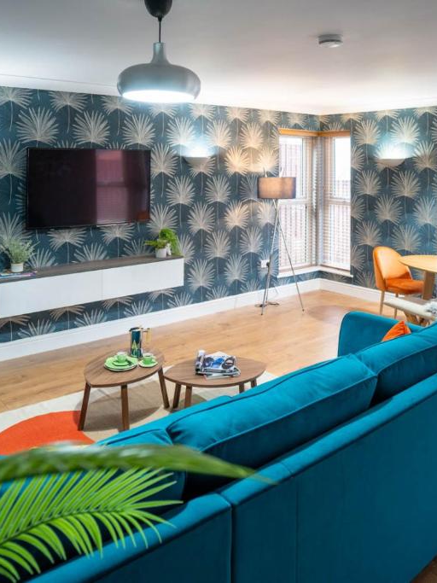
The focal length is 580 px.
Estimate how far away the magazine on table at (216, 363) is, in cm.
360.4
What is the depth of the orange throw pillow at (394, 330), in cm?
285.9
